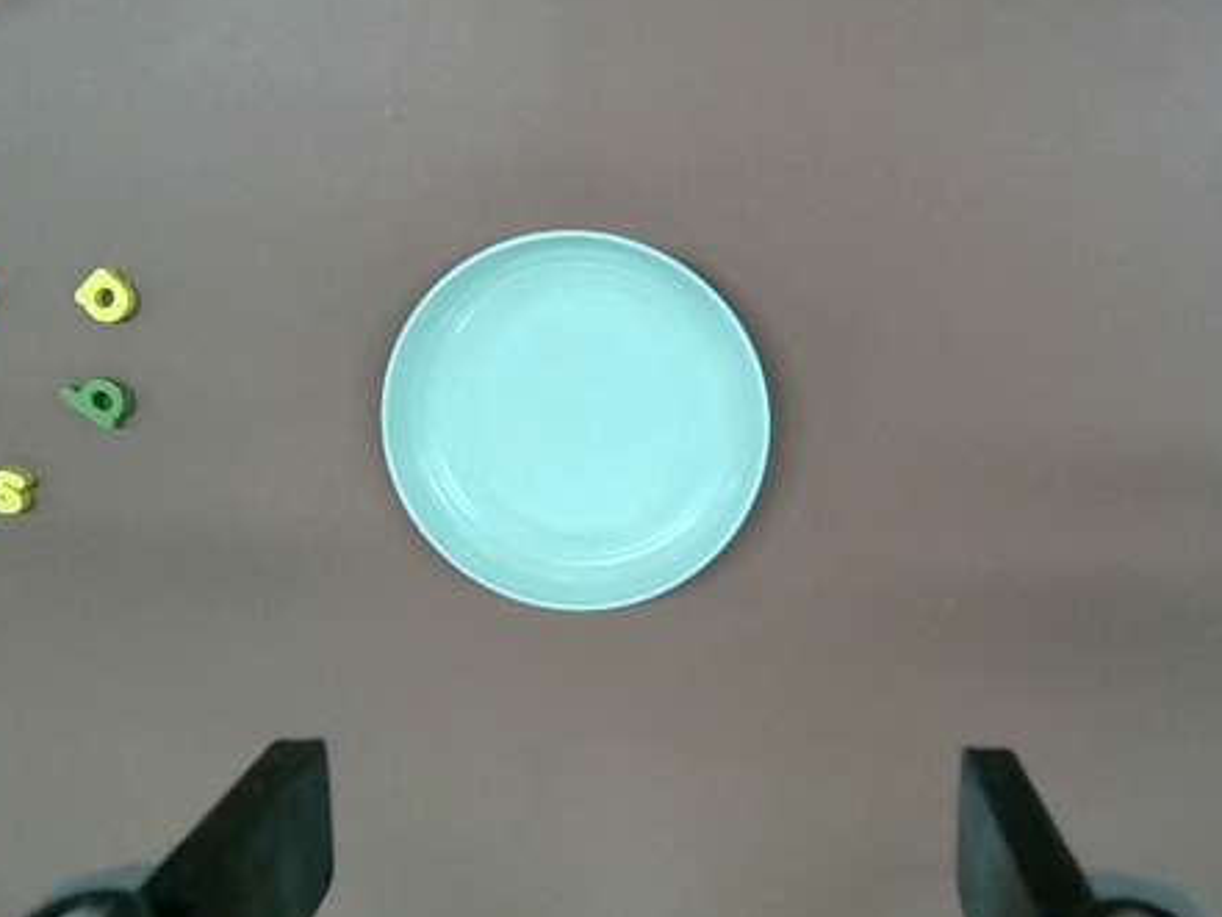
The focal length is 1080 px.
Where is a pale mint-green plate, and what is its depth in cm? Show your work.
Position in the image: (572, 411)
Edges: (383, 419), (768, 419)
Size in the image = 768 - 383 = 385 px
Real size ~ 19.9 cm
Distance from the camera = focal length * real size / size in the image = 1080 * 19.9 / 385 = 55.8 cm
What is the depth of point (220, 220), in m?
0.558
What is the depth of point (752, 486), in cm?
55.1
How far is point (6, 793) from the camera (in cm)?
62.2
